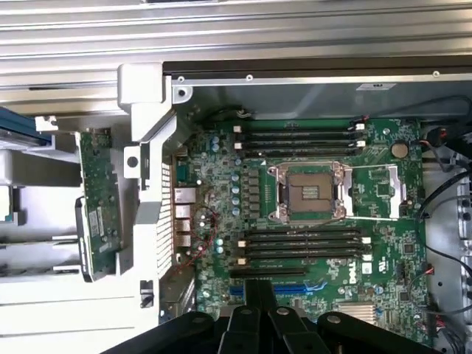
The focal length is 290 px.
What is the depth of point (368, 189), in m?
0.360
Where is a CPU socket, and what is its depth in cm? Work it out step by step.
Pixel: (310, 187)
Edges: (276, 194), (347, 192)
Size in the image = √((347 − 276)² + (194 − 192)²) = 71 px
Real size ≈ 8.6 cm
Distance from the camera = focal length × real size / size in the image = 290 × 8.6 / 71 = 35.1 cm
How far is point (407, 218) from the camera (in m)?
0.358
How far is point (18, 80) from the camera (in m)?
0.386
